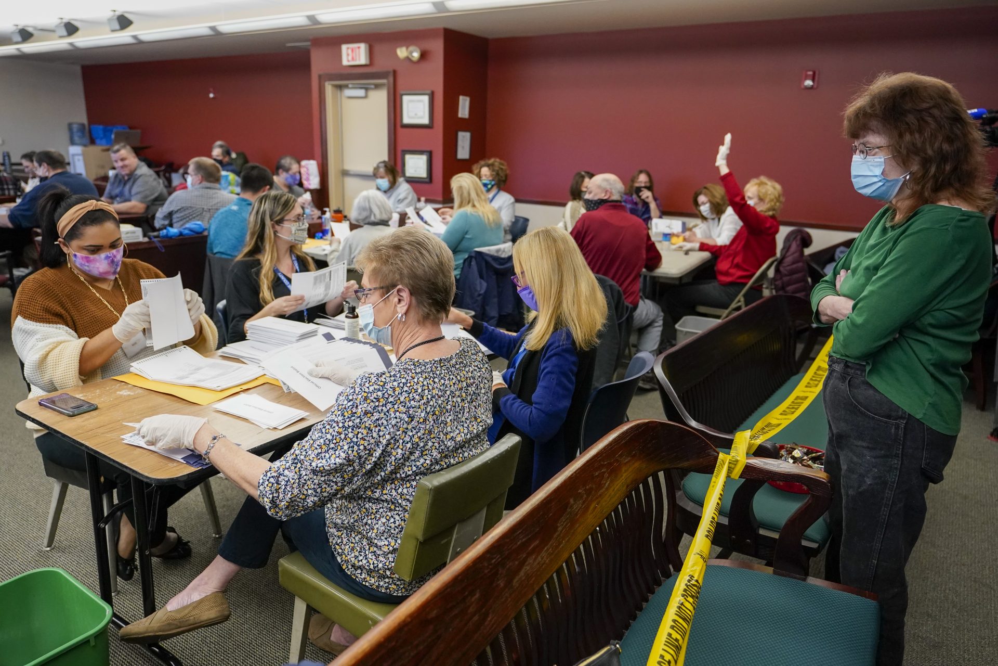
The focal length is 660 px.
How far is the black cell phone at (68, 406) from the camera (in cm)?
180.6
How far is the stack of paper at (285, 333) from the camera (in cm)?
243.4
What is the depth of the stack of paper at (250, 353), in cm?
234.4
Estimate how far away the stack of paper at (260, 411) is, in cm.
184.0
